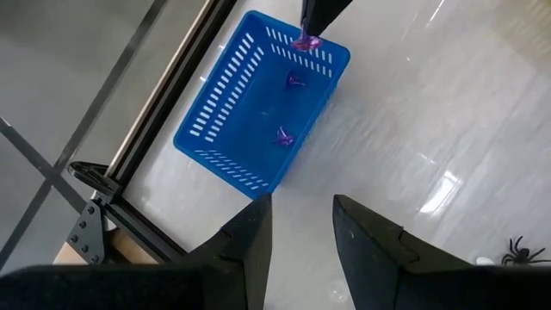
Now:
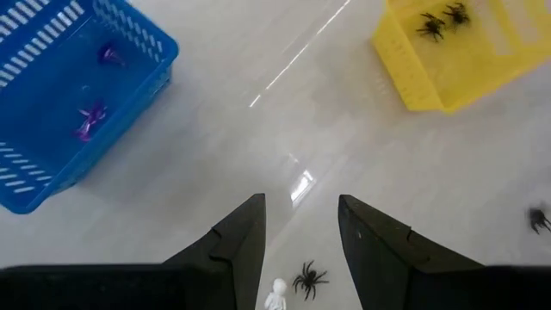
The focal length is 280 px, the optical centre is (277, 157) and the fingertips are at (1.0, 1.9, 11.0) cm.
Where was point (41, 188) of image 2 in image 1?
[262, 187]
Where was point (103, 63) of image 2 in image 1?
[287, 89]
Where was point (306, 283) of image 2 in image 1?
[518, 262]
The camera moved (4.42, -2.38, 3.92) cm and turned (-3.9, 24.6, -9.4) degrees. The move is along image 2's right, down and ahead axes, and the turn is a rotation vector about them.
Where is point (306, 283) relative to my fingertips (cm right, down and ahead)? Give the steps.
Match in image 1: (518, 262)
Lens distortion: small
With the camera's turn undone = (518, 262) rotated by (3.9, -24.6, 9.4) degrees = (342, 243)
Shift in y = 243 - 283 = -40 px
Pixels from centre = 243 - 157 = 86 px
Depth = (focal length * move down - pixels from centre * move ahead) / shift = (280 * (-2.38) - 86 * 3.92) / (-40) = (-666.4 - 337.12) / (-40) = -1003.52 / (-40) = 25.1 cm
Right of the camera = (x - centre x) * depth / focal length = (306 - 277) * 25.1 / 280 = 2.6 cm
Down from the camera = (y - centre y) * depth / focal length = (283 - 157) * 25.1 / 280 = 11.3 cm
From the fingertips = (right, down, depth) - fingertips = (2.6, 11.3, 25.1) - (1.0, 1.9, 11.0) = (1.6, 9.4, 14.1) cm
Between the fingers? no
